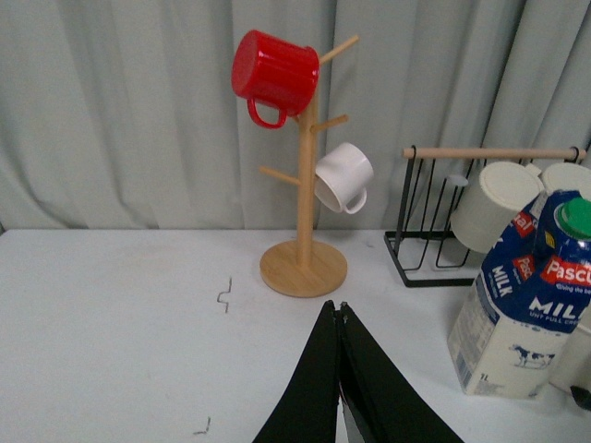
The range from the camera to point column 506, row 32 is 0.474 m.
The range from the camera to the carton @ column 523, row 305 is 0.290 m.
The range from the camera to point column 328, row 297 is 0.490 m.
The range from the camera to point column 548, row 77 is 0.482 m.
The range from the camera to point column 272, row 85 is 0.361 m.
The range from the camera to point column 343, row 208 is 0.488 m.
